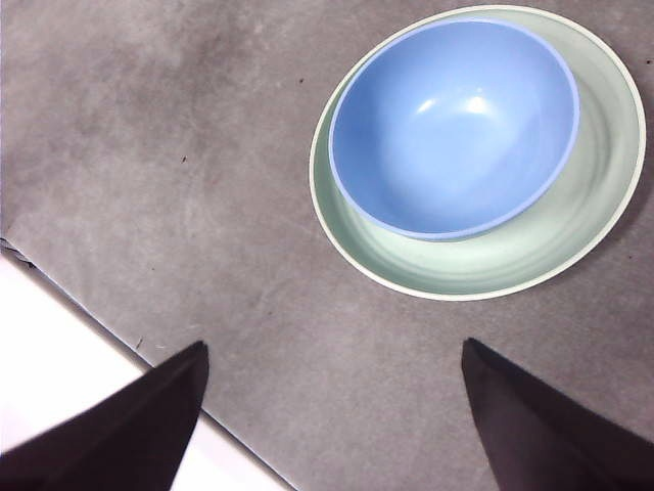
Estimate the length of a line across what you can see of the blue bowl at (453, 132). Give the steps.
Physical size ≈ 13.7 cm
Opposite edges: (338, 185), (569, 70)
Apparent size = sqrt((569 - 338)^2 + (185 - 70)^2) = 258 px
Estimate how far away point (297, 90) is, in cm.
37.8
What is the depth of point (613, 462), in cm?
6.9
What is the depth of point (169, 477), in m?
0.101
